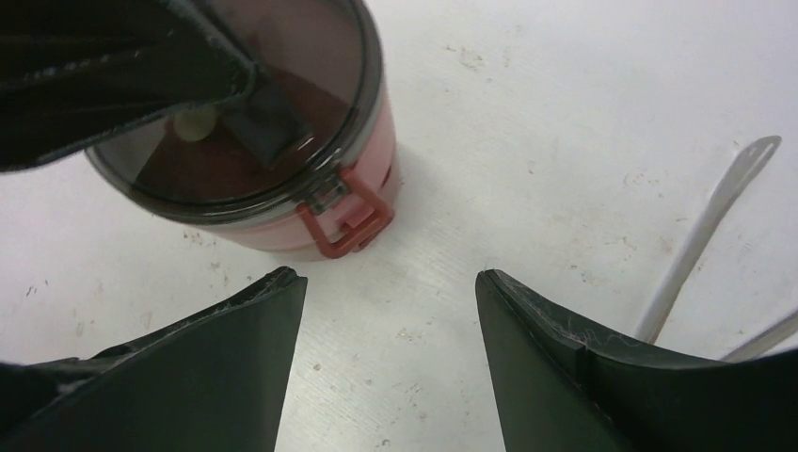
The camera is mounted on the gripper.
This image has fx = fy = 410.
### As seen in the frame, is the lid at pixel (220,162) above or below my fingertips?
Above.

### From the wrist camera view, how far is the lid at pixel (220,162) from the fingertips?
Approximately 3.7 inches.

